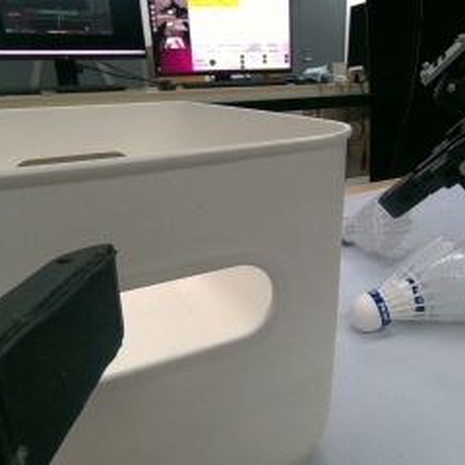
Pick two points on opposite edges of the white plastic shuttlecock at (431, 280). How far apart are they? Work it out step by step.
Real size ≈ 5.3 cm
Opposite edges: (428, 246), (435, 321)
Size in pixels = √((435 − 428)² + (321 − 246)²) = 75 px
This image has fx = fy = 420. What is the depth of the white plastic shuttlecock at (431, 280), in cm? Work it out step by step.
Depth = focal length × real size / size in pixels = 420 × 5.3 / 75 = 29.7 cm
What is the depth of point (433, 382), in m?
0.239
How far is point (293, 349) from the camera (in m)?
0.159
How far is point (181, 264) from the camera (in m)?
0.123
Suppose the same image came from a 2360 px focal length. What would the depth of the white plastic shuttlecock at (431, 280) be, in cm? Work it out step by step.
Depth = focal length × real size / size in pixels = 2360 × 5.3 / 75 = 166.8 cm
